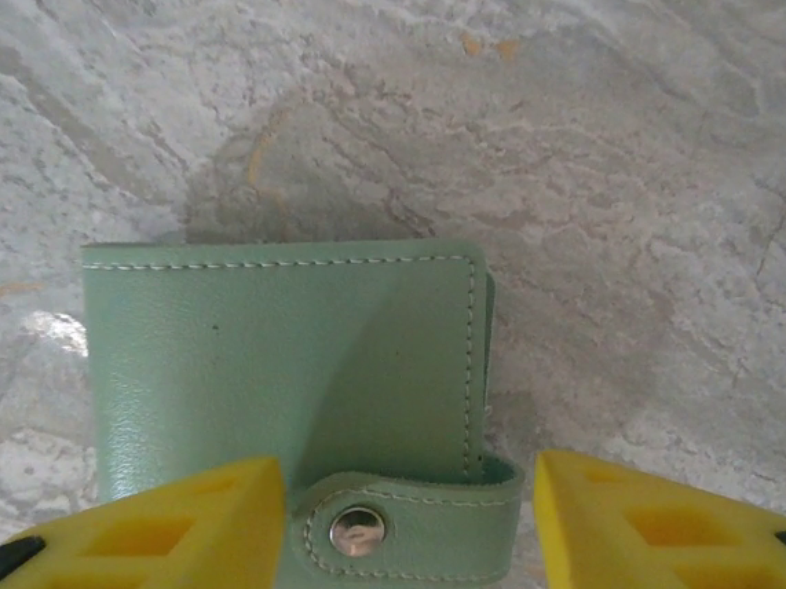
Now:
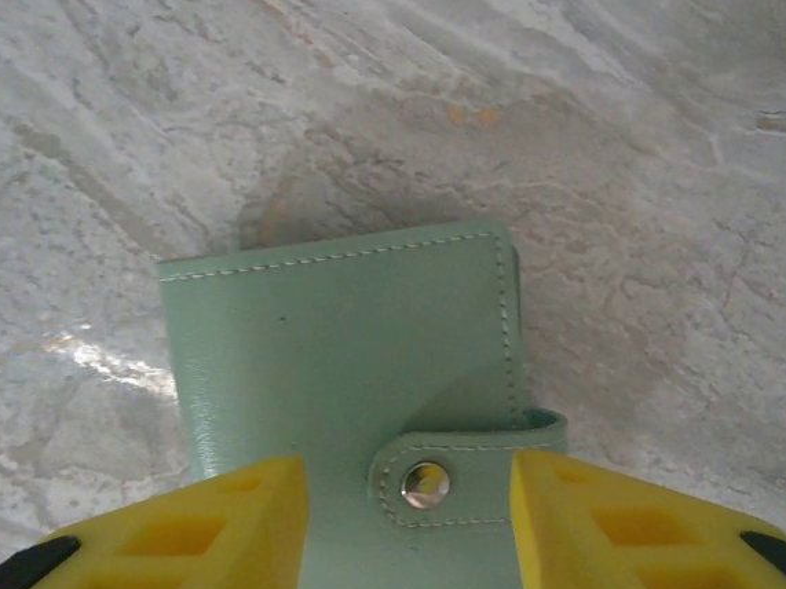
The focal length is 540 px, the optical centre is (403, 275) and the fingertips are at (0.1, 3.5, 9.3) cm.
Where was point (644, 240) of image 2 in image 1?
[675, 196]
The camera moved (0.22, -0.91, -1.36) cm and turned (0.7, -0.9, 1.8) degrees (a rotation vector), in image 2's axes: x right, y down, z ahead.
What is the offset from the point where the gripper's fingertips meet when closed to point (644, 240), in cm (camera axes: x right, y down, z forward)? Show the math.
Same point in image 1: (675, 196)
Lens distortion: small
Corrected for the turn = (675, 196) rotated by (-0.7, 0.9, -1.8) degrees = (683, 193)
Parallax in y = 193 − 240 = -47 px
Pixels from centre = 193 − 275 = -82 px
Depth = (focal length × move down − pixels from centre × move ahead) / parallax = (540 × (-0.91) − (-82) × (-1.36)) / (-47) = (-491.4 − 111.52) / (-47) = -602.92 / (-47) = 12.8 cm
Right of the camera = (x − centre x) × depth / focal length = (644 − 403) × 12.8 / 540 = 5.7 cm
Down from the camera = (y − centre y) × depth / focal length = (240 − 275) × 12.8 / 540 = -0.8 cm
From the fingertips = (right, down, depth) − fingertips = (5.7, -0.8, 12.8) − (0.1, 3.5, 9.3) = (5.6, -4.3, 3.5) cm
Between the fingers? no
